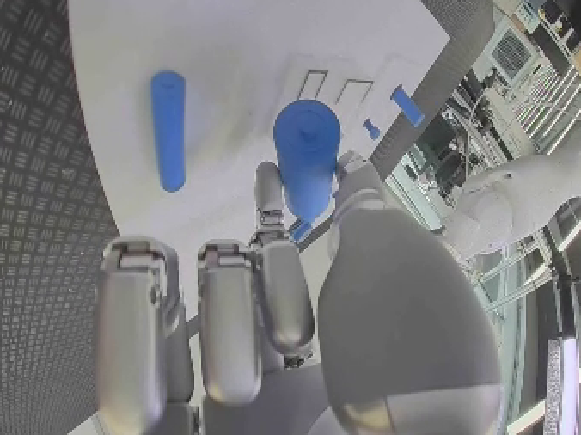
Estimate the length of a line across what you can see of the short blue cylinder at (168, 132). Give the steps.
Real size ≈ 4.8 cm
Edge pixels: (168, 71), (168, 189)
Size in pixels = 189 − 71 = 118 px
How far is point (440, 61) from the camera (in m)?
0.313
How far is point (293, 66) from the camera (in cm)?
13.1
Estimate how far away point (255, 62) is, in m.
0.111
